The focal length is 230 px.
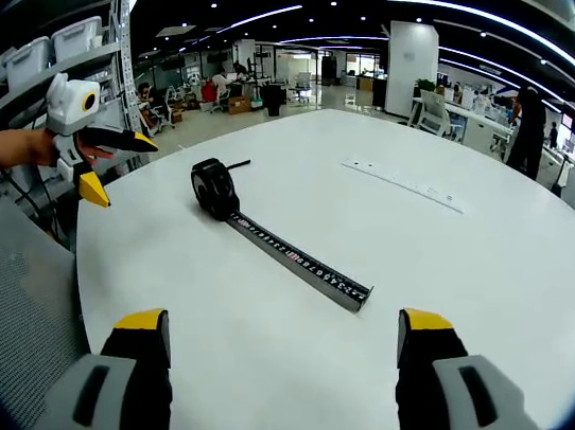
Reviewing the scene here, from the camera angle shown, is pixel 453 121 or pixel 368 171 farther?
pixel 453 121

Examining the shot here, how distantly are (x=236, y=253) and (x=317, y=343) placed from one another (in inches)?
6.06

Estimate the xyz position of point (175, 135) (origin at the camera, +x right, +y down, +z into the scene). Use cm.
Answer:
(-198.8, -140.7, 344.3)

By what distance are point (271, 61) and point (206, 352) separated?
6369 mm

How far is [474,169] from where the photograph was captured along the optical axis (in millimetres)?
500

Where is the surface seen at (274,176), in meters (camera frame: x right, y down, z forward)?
(-0.027, -0.079, 0.451)

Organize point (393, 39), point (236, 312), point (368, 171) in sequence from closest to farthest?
point (236, 312) → point (368, 171) → point (393, 39)

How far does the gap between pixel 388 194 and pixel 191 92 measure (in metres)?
6.082

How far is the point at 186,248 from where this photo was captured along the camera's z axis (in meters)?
0.291

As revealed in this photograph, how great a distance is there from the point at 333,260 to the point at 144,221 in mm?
321

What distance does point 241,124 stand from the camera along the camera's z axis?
3.619m

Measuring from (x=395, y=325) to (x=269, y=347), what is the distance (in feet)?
0.418

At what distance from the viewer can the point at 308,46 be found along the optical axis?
4921 millimetres

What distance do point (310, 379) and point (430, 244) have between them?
24.9 cm

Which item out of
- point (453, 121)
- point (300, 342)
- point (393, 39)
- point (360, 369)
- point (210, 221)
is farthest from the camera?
point (393, 39)

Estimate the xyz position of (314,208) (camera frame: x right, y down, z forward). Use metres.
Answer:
(0.044, -0.011, 0.361)

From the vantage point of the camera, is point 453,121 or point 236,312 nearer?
point 236,312

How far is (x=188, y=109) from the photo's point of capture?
16.154 ft

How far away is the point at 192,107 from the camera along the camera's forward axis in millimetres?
4896

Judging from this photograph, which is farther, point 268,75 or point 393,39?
point 268,75

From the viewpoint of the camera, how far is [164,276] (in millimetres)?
249

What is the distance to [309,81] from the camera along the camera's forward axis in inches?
197.58

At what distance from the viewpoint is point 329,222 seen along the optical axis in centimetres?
33.0
